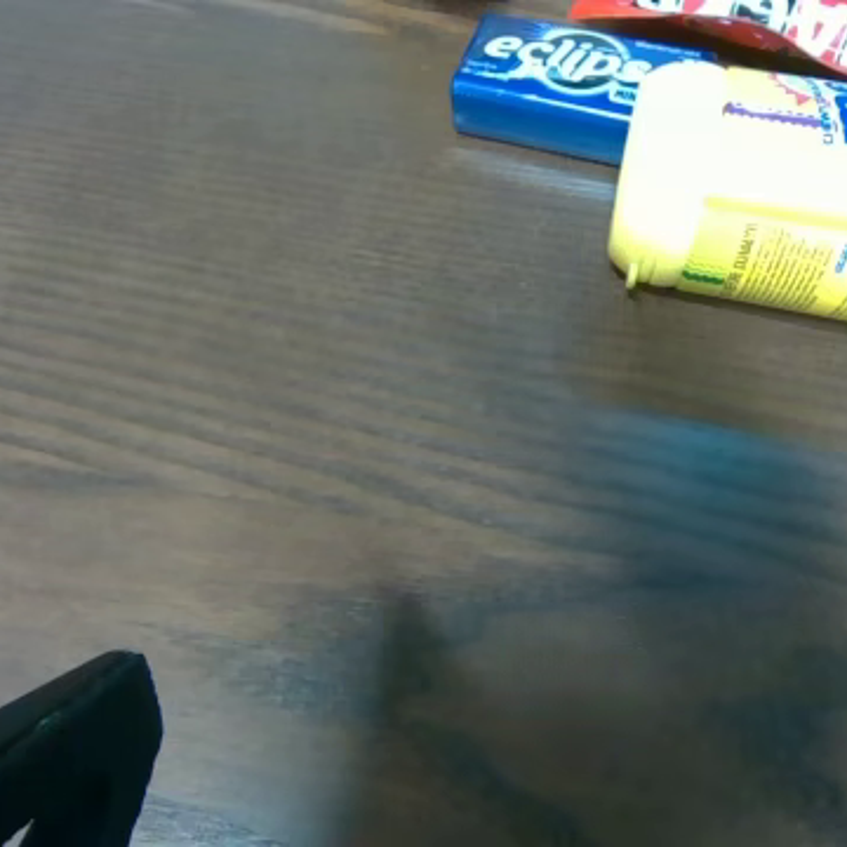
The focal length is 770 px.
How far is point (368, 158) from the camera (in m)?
0.24
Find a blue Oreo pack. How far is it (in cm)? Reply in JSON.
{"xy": [551, 74], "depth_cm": 23.0}
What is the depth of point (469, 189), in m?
0.24
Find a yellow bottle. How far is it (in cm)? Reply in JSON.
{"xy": [822, 198], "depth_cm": 17.4}
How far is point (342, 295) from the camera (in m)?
0.22
